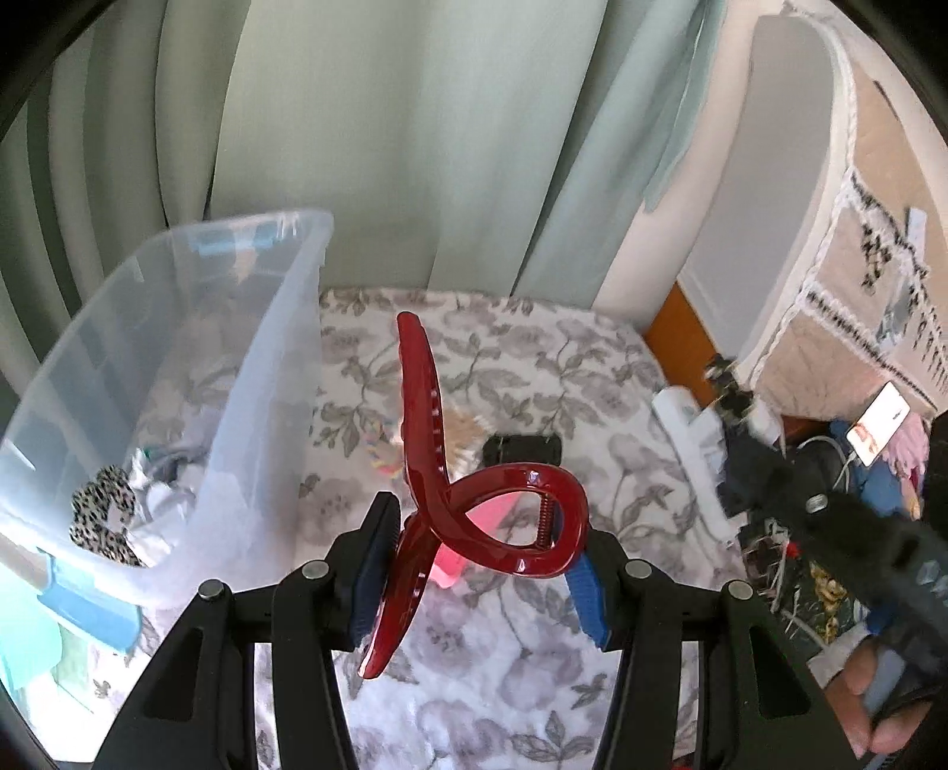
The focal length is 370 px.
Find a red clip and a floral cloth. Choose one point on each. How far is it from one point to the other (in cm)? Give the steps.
Red clip: pixel (439, 519), depth ≈ 9.6 cm
Floral cloth: pixel (495, 677), depth ≈ 20.2 cm
Gap in the image plane ≈ 16.0 cm
Depth gap = 20.2 - 9.6 = 10.6 cm
Distance = sqrt(gap in the image plane^2 + depth gap^2) = sqrt(16.0^2 + 10.6^2) = 19.2 cm
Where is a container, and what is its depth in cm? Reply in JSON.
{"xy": [255, 268], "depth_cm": 28.0}
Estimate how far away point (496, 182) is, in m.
0.32
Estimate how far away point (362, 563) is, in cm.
8.1
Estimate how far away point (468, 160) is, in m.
0.30
